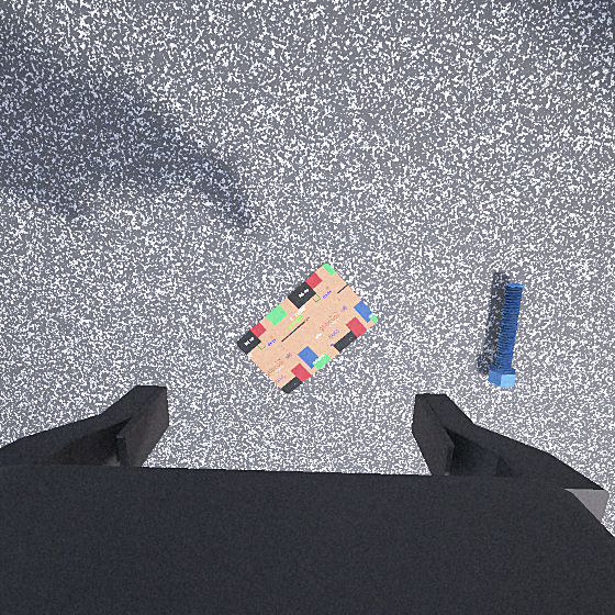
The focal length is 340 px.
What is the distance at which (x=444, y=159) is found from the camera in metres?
0.20

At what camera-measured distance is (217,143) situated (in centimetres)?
20.4

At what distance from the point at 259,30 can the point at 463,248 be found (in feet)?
0.57

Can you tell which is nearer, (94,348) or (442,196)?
(442,196)

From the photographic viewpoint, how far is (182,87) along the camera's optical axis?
0.20 metres

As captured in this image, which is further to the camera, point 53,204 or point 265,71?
point 53,204

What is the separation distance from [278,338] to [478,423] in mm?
161

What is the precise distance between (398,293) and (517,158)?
0.347ft

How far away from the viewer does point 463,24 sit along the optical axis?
185 millimetres

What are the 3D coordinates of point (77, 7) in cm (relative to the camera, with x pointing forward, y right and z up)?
(18.7, -12.7, 16.6)

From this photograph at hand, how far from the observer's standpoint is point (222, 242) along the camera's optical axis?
0.22m

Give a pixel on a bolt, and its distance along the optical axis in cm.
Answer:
(506,338), 22.1 cm

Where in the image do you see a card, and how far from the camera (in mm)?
(308, 328), 234 mm

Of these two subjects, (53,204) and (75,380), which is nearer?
(53,204)

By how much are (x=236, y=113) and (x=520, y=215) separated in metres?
0.18

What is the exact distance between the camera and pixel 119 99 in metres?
0.20

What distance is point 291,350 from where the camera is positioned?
0.782 feet

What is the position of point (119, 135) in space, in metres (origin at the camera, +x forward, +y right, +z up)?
(0.204, -0.114, 0.104)

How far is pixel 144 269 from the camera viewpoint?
22.6 cm
